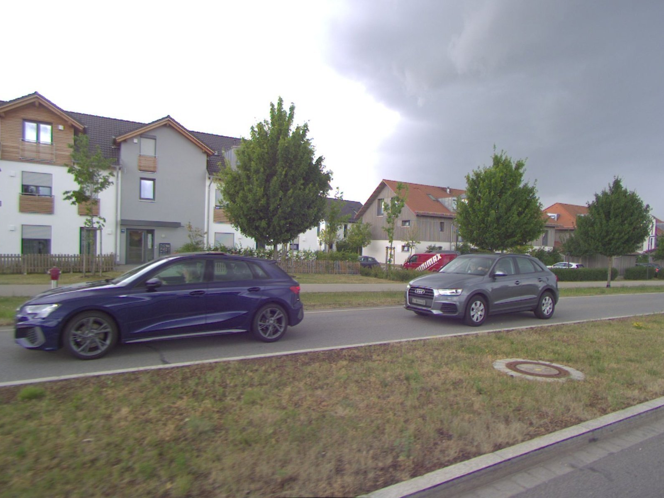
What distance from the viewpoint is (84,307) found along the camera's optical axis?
5266mm

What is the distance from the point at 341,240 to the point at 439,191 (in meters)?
15.4

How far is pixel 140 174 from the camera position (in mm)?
25683

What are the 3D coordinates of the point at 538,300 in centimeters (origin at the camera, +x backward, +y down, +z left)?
(-1020, 123, -508)

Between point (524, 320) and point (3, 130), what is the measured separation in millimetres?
26961

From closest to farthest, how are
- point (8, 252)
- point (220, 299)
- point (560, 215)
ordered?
point (220, 299), point (8, 252), point (560, 215)

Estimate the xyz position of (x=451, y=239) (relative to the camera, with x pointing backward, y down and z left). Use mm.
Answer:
(-50218, -1140, -14536)

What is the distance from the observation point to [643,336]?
738 cm

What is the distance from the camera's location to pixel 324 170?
15.9 meters

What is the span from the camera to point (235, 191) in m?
14.3

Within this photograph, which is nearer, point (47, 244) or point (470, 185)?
point (470, 185)

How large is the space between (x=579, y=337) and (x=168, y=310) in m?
6.95

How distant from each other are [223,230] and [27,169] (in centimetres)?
1164

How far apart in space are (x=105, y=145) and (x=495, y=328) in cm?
2593

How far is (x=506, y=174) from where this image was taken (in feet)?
67.3

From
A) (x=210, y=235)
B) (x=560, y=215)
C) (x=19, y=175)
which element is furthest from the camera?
(x=560, y=215)

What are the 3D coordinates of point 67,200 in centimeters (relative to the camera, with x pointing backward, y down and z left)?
(-2369, -272, 1556)

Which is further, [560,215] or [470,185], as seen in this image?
[560,215]

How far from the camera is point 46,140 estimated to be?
23328 mm

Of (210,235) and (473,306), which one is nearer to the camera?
(473,306)

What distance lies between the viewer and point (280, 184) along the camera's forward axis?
52.7 feet

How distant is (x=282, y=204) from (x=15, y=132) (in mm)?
18875

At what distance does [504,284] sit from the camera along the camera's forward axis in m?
9.60
